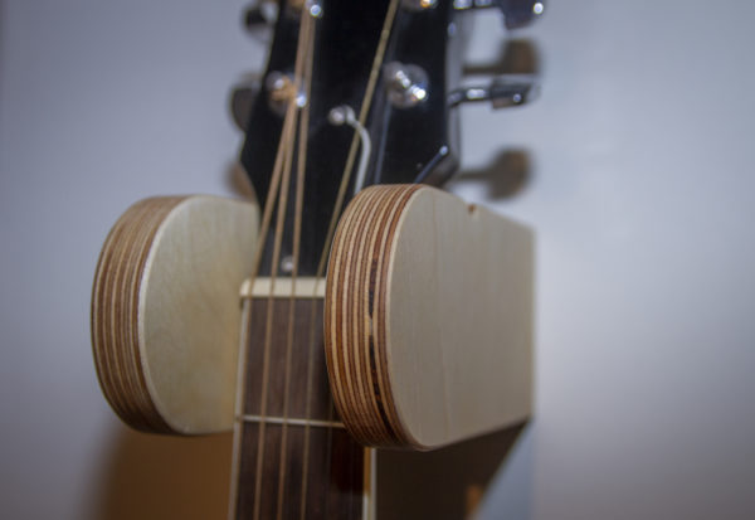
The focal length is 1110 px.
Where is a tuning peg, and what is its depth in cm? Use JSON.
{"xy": [497, 93], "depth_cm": 32.9}
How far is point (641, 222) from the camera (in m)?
0.358
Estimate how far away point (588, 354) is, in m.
0.362
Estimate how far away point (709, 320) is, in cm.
34.8
